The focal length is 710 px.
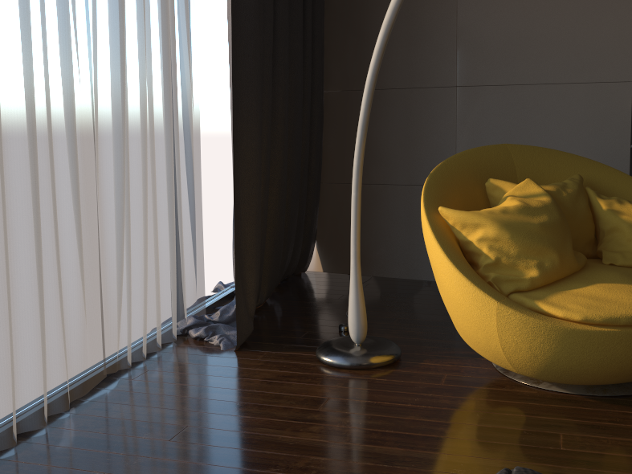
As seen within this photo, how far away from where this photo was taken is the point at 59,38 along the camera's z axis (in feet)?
8.74

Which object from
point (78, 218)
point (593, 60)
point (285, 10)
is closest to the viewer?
point (78, 218)

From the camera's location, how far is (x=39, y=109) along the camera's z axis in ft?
8.55

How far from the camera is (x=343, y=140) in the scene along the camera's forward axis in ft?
17.4

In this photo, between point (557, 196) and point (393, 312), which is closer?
point (557, 196)

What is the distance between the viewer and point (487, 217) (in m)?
2.87

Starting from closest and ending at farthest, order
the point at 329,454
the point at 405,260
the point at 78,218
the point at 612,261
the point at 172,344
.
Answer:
1. the point at 329,454
2. the point at 78,218
3. the point at 612,261
4. the point at 172,344
5. the point at 405,260

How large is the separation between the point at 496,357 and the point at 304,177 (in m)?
2.48

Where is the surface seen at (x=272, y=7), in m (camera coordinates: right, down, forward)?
(-0.24, -1.30, 3.98)

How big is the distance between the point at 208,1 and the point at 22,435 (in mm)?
2725

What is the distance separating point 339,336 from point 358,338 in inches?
16.4

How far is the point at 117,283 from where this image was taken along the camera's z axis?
312 centimetres

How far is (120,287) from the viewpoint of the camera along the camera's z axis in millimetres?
3132

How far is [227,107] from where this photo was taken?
4619 mm

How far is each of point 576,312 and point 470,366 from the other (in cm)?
72

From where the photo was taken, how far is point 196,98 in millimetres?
3939

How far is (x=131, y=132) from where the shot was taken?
3.27 m

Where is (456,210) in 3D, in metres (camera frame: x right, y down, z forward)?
(0.59, -0.11, 2.92)

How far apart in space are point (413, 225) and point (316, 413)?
2.63m

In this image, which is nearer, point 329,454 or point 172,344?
point 329,454

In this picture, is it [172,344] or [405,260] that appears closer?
[172,344]

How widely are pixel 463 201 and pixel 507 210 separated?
0.33 metres

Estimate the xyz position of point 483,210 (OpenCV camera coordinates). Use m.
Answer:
(0.73, -0.12, 3.02)
